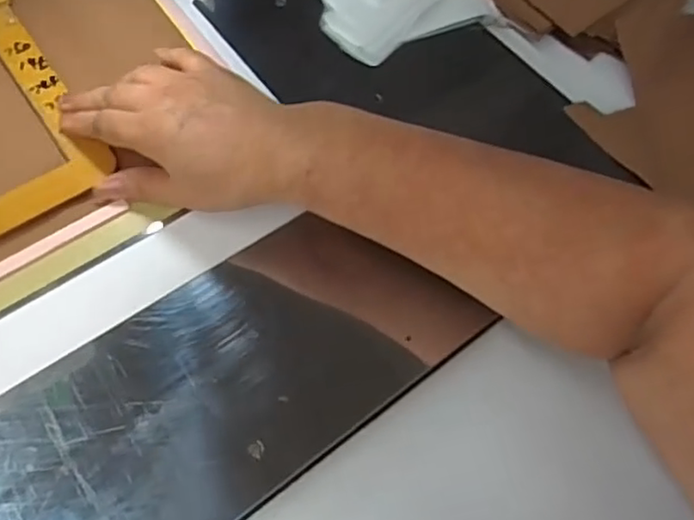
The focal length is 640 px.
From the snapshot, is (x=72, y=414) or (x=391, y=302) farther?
(x=391, y=302)

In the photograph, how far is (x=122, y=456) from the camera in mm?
337

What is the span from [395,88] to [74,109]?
27.8 centimetres

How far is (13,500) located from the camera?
1.052ft

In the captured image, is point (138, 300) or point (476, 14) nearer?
point (138, 300)

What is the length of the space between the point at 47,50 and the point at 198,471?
30.8 centimetres

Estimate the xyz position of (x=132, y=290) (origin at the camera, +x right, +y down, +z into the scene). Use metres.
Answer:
(-0.127, 0.018, 0.374)

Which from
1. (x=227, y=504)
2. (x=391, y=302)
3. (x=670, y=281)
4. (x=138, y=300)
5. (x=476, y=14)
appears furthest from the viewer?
(x=476, y=14)

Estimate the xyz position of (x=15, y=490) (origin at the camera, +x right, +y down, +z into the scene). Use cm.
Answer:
(-16.5, 11.4, 32.3)

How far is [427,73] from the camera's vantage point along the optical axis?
54.8 centimetres

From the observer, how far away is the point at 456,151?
0.33 metres

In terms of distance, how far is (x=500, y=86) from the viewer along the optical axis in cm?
51.6

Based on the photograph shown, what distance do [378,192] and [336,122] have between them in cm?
4.9

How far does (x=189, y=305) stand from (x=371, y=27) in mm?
252

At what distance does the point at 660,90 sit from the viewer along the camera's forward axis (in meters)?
0.50

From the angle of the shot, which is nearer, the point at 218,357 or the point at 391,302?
the point at 218,357

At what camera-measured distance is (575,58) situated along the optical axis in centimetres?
52.5

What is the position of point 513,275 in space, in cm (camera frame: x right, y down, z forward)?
(8.1, 0.7, 32.1)

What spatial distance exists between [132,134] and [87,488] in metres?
0.19

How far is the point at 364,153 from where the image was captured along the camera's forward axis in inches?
13.24

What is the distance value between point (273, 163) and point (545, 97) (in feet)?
0.83

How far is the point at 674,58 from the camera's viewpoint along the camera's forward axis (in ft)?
1.64

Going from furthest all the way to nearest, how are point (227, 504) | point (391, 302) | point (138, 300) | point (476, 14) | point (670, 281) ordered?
point (476, 14) > point (391, 302) > point (138, 300) > point (227, 504) > point (670, 281)
